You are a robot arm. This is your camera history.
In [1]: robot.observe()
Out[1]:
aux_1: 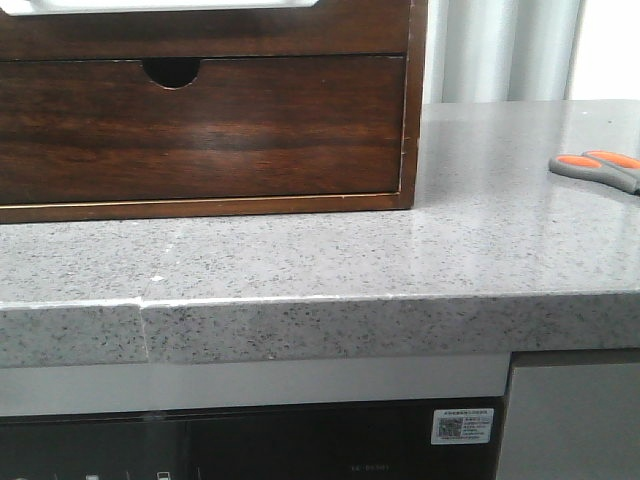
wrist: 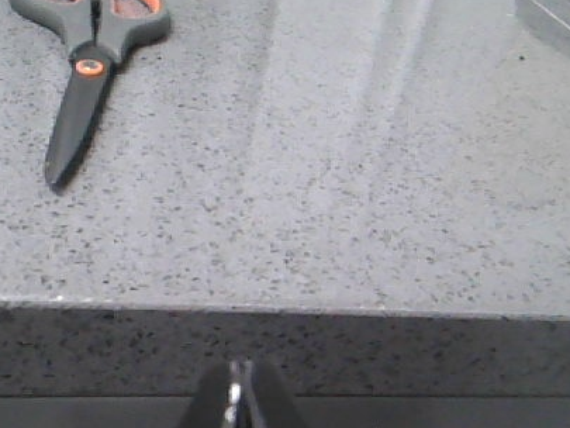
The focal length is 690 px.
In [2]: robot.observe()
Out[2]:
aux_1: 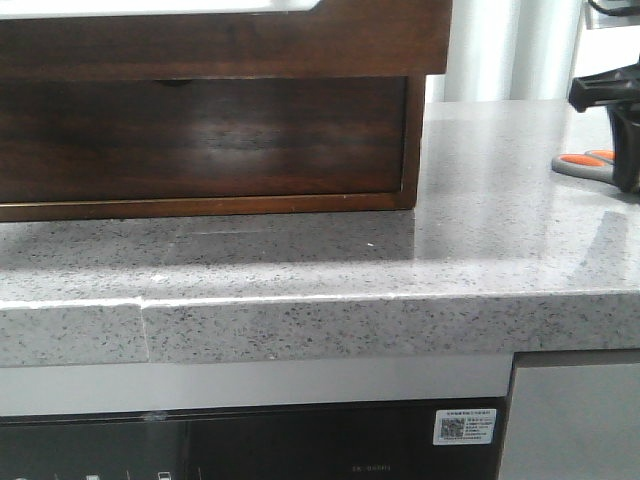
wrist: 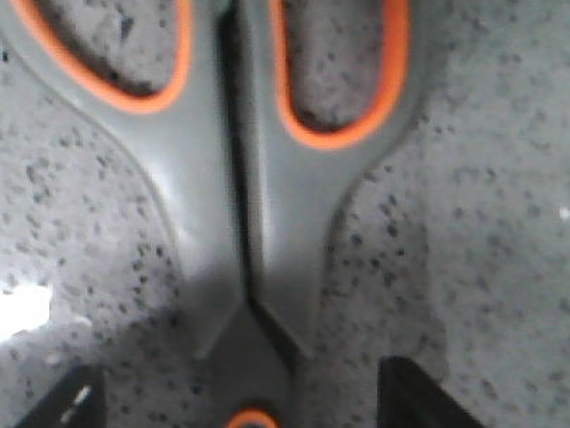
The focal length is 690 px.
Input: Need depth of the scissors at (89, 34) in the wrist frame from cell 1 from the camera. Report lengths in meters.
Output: 0.307
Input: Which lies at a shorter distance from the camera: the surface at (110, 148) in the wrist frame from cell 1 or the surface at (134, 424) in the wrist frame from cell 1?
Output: surface at (134, 424) in the wrist frame from cell 1
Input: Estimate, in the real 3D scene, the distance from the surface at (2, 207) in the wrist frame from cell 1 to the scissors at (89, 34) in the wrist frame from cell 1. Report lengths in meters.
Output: 0.122
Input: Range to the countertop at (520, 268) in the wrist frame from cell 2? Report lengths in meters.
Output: 0.141
